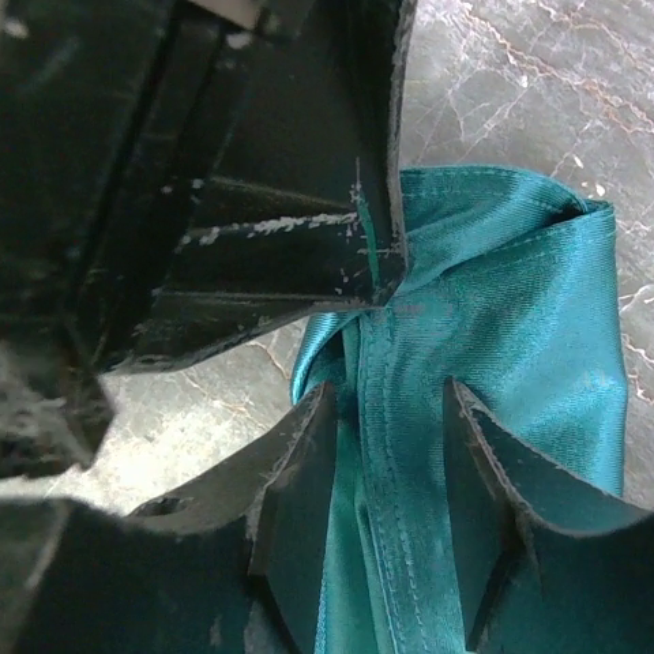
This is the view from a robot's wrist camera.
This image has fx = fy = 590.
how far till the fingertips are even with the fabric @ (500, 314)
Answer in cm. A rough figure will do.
The fabric @ (500, 314) is 2 cm ahead.
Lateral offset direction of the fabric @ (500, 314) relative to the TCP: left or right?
Looks like right.
